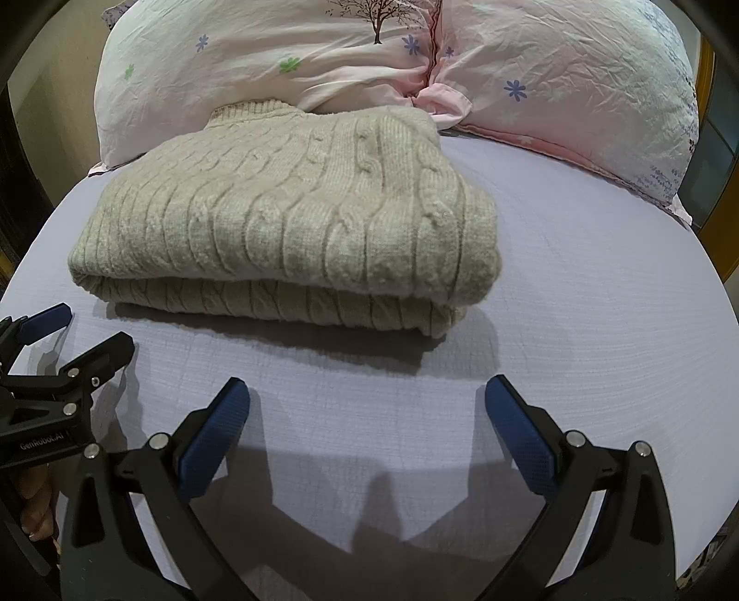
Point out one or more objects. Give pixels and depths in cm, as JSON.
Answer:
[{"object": "lavender sheet", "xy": [578, 301], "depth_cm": 12.7}]

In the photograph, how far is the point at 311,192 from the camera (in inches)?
3.67

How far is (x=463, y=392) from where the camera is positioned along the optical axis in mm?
105

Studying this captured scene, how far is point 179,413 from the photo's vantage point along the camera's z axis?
0.10 meters

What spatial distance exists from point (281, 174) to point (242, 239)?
3.8cm

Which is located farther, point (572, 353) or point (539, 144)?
point (539, 144)

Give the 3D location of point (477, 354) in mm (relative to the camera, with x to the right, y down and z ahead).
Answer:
(46, 21, 114)

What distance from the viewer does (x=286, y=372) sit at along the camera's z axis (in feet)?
0.36

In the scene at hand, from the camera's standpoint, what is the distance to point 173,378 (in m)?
0.10

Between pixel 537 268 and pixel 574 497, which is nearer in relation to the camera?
pixel 574 497

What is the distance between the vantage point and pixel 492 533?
71mm

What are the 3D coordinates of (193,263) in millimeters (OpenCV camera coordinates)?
(-69, -16, 95)

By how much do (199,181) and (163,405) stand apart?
0.10 meters

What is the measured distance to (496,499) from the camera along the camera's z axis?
7.9cm

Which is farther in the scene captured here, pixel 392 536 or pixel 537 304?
pixel 537 304

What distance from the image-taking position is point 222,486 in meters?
0.08

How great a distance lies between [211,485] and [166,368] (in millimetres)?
60

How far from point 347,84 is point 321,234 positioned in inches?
9.41
